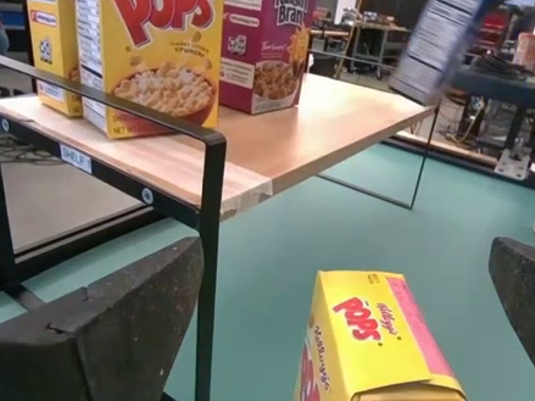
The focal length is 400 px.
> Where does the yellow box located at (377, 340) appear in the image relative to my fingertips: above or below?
below
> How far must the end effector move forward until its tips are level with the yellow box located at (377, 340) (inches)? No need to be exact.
approx. 1 in
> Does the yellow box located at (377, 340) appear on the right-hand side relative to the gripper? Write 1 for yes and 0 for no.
1
